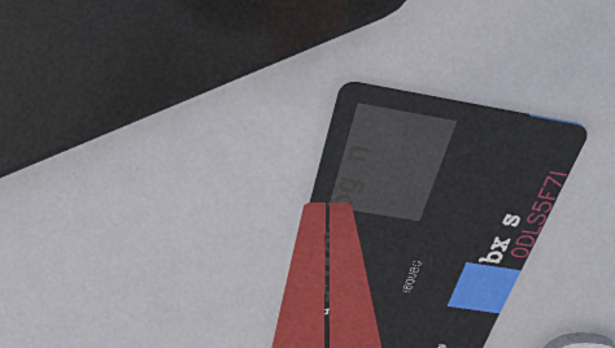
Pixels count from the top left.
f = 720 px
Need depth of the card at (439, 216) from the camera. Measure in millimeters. From the viewpoint of this photo, the card at (439, 216) is 162mm away.
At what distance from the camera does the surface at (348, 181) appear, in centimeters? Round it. The surface at (348, 181) is at a depth of 16cm.
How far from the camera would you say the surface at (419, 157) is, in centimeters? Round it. The z-distance from the camera to the surface at (419, 157) is 15cm.
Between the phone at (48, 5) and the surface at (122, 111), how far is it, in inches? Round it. In the real scene, the surface at (122, 111) and the phone at (48, 5) are separated by 1in, point to point.
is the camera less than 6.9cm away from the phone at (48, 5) no
